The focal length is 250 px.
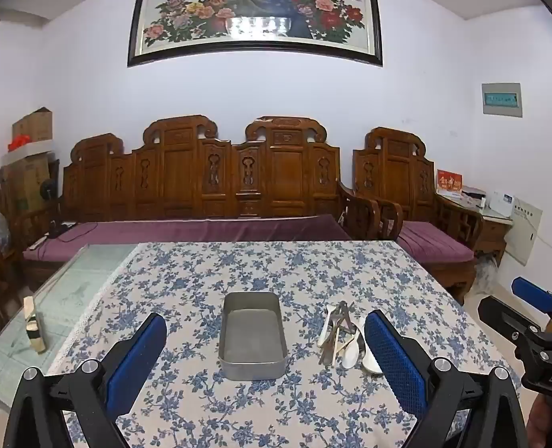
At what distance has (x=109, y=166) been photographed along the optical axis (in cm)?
143.5

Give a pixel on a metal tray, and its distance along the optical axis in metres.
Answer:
(253, 334), 0.483 metres

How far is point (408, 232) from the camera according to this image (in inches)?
52.31

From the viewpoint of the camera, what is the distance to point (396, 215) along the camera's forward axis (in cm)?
104.4

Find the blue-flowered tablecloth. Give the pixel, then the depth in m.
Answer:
(225, 423), 0.283 m

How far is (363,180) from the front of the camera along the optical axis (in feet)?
5.212

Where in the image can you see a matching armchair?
[417, 197]

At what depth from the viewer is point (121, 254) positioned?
2.612ft

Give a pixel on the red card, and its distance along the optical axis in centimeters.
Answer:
(450,182), 159.0 centimeters

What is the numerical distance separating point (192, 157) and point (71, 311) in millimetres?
1217

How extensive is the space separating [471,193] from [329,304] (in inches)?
71.67

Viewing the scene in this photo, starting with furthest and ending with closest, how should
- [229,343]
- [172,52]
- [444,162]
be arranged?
[444,162], [172,52], [229,343]

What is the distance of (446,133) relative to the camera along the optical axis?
5.056ft

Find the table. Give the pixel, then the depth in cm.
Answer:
(67, 292), 54.1 cm

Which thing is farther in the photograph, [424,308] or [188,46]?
[188,46]

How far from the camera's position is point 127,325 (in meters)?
0.468

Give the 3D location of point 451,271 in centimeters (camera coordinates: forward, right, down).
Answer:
(110.4, 98.9, 24.2)

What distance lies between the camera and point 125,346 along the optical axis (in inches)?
2.91

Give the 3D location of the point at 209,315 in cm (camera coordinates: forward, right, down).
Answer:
(53.3, -15.5, 21.5)

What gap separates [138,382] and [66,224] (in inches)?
79.91

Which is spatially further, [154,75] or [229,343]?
[154,75]

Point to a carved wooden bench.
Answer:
[202,180]

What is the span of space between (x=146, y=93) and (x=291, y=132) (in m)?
1.051
